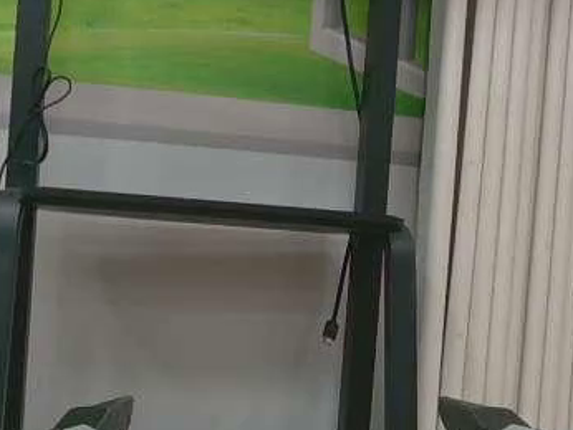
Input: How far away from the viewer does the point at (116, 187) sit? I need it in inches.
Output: 41.1 inches
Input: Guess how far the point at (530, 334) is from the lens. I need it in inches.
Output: 40.5 inches
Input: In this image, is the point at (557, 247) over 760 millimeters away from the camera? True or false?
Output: True
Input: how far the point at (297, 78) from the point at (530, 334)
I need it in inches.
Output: 22.2 inches
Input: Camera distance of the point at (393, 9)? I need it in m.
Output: 1.021 meters
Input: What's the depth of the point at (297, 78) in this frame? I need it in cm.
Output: 111.3 centimeters
